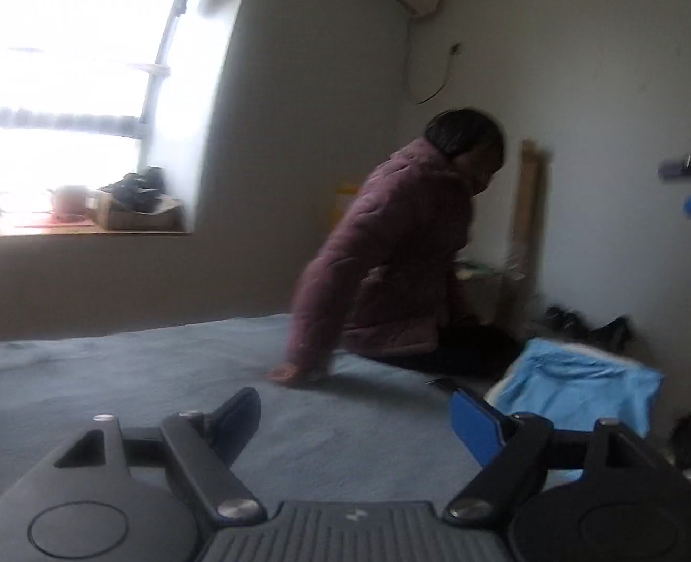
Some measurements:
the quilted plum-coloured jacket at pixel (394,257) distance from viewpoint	0.878 metres
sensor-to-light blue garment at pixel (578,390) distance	0.546 metres
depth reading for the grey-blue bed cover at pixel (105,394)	0.497 metres
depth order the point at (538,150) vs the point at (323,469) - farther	the point at (538,150)
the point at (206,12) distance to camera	1.634 metres
